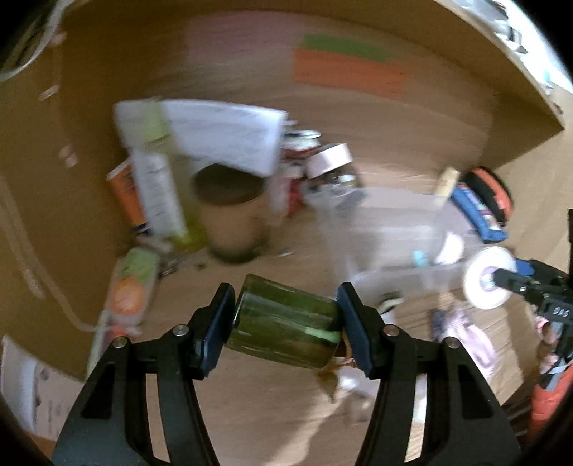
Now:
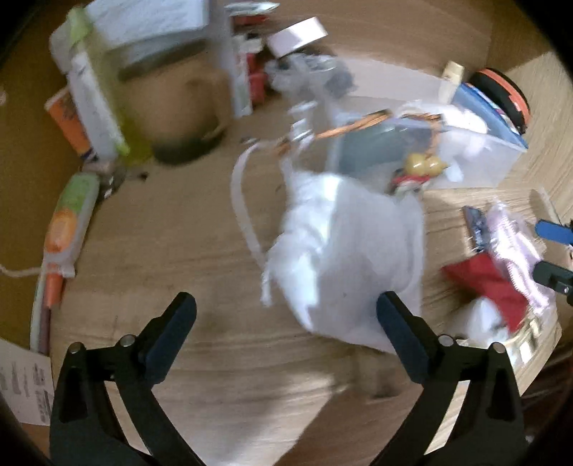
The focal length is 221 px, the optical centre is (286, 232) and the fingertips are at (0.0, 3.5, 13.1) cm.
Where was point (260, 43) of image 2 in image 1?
[300, 170]
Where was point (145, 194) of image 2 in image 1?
[202, 283]
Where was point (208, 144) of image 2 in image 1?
[256, 253]
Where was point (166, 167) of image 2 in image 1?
[220, 263]
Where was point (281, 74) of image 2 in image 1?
[311, 196]
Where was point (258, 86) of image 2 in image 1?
[294, 203]
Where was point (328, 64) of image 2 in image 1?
[346, 189]
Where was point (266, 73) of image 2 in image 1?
[300, 191]
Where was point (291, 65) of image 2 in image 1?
[319, 191]
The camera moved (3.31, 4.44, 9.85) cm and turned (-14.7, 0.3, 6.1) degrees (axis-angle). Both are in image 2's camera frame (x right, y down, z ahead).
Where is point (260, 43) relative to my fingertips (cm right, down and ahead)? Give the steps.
In image 1: (300, 170)
Lens distortion: too large to triangulate
Estimated depth ≈ 17.7 cm
Right of the camera ≈ -2.9 cm
Down from the camera ≈ -21.0 cm
From the fingertips = (right, down, depth) - fingertips = (-2.9, -21.0, 17.7) - (0.0, 3.5, 13.1) = (-2.9, -24.5, 4.6) cm
Between the fingers? no
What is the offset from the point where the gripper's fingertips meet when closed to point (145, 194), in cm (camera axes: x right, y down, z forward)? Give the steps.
In image 1: (202, 283)
Lens distortion: too large to triangulate
Estimated depth ≈ 18.1 cm
Right of the camera ≈ -13.8 cm
Down from the camera ≈ -3.6 cm
From the fingertips = (right, down, depth) - fingertips = (-13.8, -3.6, 18.1) - (0.0, 3.5, 13.1) = (-13.8, -7.1, 5.0) cm
Between the fingers? no
